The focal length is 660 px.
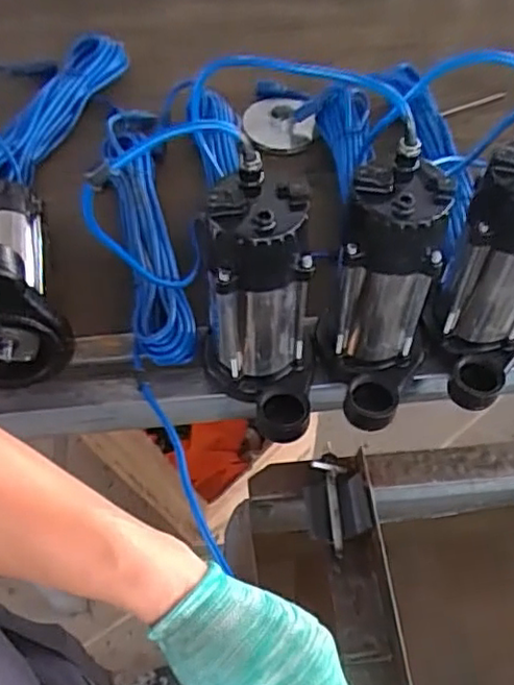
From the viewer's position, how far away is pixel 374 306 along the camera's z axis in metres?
0.73

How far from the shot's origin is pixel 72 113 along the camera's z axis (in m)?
1.07

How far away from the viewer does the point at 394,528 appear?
86.9 cm

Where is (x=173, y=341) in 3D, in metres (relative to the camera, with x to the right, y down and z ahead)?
(-0.093, 0.006, 0.758)

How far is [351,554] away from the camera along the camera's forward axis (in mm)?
649

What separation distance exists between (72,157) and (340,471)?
662 mm

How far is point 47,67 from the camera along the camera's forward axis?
1.10m

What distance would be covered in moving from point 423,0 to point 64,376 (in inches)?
35.92

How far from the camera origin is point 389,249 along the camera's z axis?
1.983 feet

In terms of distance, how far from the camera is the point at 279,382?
715 millimetres

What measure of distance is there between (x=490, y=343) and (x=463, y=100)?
0.49 metres

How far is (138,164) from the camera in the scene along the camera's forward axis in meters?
0.86

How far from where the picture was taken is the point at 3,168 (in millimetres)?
920

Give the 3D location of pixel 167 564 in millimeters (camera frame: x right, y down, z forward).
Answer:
(-52, 130, 368)

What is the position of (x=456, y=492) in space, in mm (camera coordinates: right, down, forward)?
(221, 171, 712)

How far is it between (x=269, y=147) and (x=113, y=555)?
78.0cm

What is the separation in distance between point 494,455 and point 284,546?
0.857 ft
